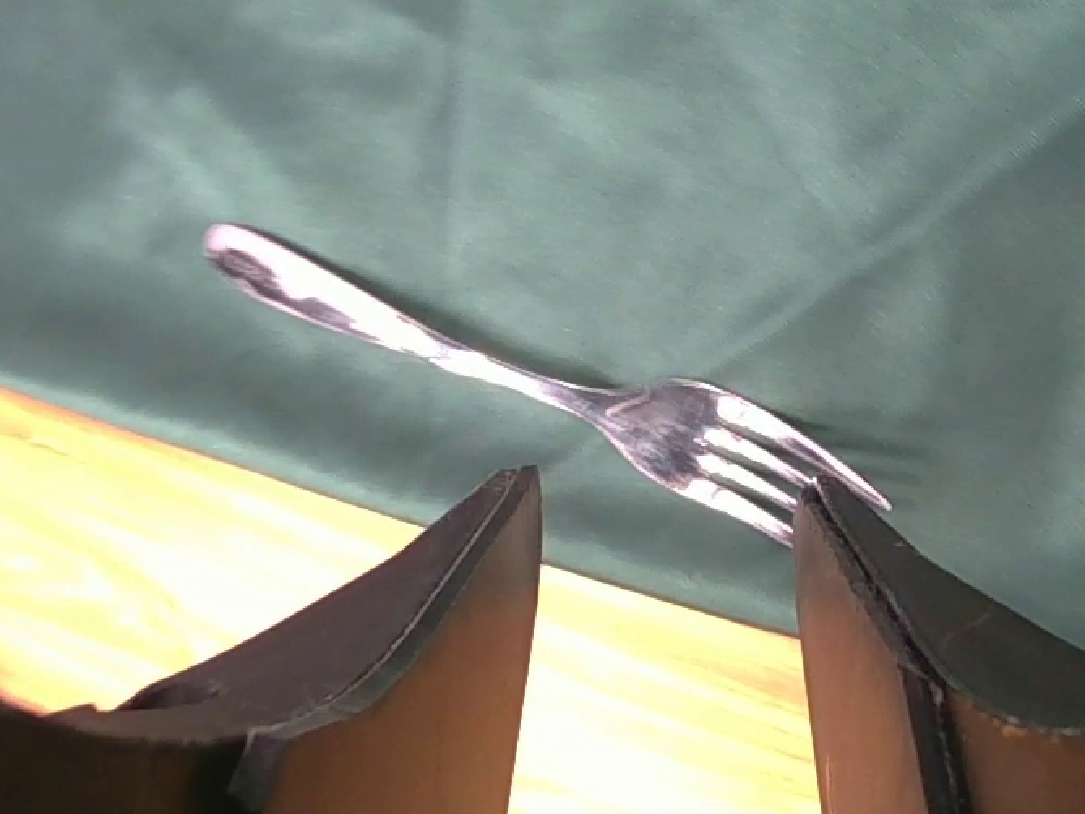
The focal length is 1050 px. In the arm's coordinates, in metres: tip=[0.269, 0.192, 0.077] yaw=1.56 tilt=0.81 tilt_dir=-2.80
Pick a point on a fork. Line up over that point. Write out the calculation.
Fork: at (495, 367)
Going straight down, the gripper lands at: (770, 423)
Error right in the image: about -0.060 m
Error up in the image: about 0.008 m
Image right, in the arm's axes = (cos(yaw), sin(yaw)) = (cos(1.56), sin(1.56)) = (0.011, 1.000)
Image up, in the arm's axes = (-sin(yaw), cos(yaw)) = (-1.000, 0.011)
Move = error right * image right + error up * image up = -0.060 * (0.011, 1.000) + 0.008 * (-1.000, 0.011) = (-0.009, -0.060) m
New position = tip + move = (0.269, 0.192) + (-0.009, -0.060) = (0.260, 0.132) m
Distance to move = sqrt((-0.009)^2 + (-0.060)^2) = 0.061 m
Lined up to begin with (within 0.02 m)? 0.061 >= 0.02, so no
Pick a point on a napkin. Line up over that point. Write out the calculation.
Napkin: at (1006, 112)
Going straight down, the gripper lands at: (770, 423)
Error right in the image: about 0.042 m
Error up in the image: about 0.057 m
Image right, in the arm's axes = (cos(yaw), sin(yaw)) = (cos(1.56), sin(1.56)) = (0.011, 1.000)
Image up, in the arm's axes = (-sin(yaw), cos(yaw)) = (-1.000, 0.011)
Move = error right * image right + error up * image up = 0.042 * (0.011, 1.000) + 0.057 * (-1.000, 0.011) = (-0.057, 0.043) m
New position = tip + move = (0.269, 0.192) + (-0.057, 0.043) = (0.212, 0.235) m
Distance to move = sqrt((-0.057)^2 + 0.043^2) = 0.071 m
Lined up to begin with (within 0.02 m)? 0.071 >= 0.02, so no
